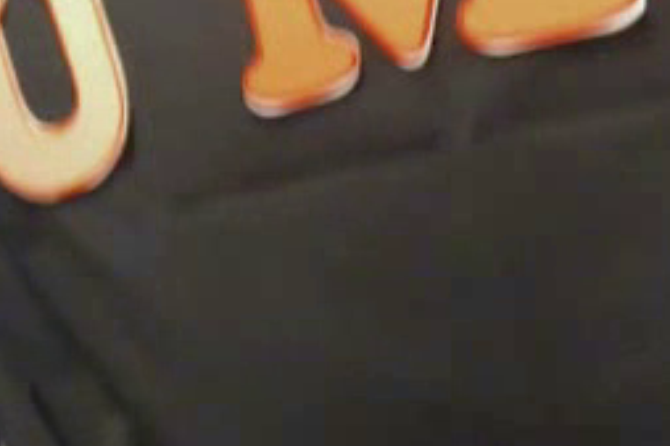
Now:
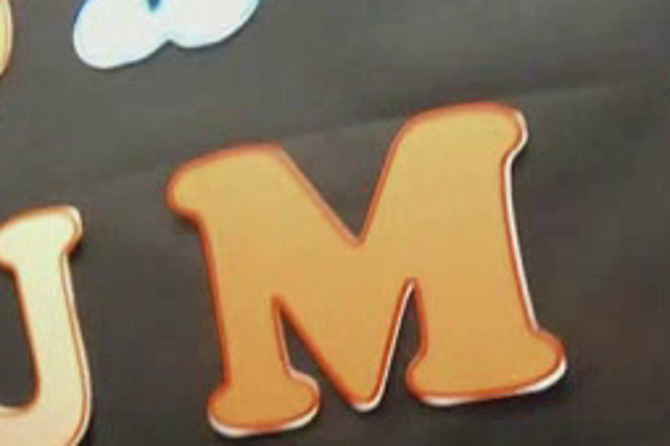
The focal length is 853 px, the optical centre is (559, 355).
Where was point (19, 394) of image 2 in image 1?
[61, 111]
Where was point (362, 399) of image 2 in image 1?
[409, 54]
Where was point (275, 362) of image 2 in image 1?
[309, 25]
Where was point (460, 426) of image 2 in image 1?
[526, 78]
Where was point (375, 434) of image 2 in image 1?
[430, 96]
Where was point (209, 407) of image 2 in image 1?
[244, 83]
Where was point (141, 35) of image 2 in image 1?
out of view
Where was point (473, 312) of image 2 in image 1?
out of view
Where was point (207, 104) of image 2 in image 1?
out of view
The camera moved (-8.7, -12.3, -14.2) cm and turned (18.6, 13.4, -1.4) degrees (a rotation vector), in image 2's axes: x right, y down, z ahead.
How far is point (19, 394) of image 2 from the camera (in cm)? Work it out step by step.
In image 1: (61, 111)
Lens distortion: too large to triangulate
Depth ≈ 82.8 cm
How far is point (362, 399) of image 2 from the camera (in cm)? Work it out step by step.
In image 1: (409, 54)
Lens distortion: too large to triangulate
Depth ≈ 84.5 cm
